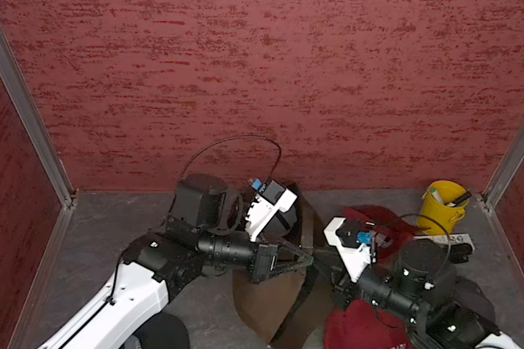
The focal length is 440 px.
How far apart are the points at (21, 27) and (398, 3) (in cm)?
75.7
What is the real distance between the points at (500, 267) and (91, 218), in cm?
105.6
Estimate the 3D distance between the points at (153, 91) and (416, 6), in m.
0.580
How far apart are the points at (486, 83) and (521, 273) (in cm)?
48.7
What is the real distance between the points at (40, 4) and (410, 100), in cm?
81.1
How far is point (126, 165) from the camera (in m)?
1.190
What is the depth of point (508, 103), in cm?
104.6
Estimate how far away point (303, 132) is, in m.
1.097
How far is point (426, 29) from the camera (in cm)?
90.7
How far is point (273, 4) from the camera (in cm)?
86.1
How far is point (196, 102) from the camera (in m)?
1.039
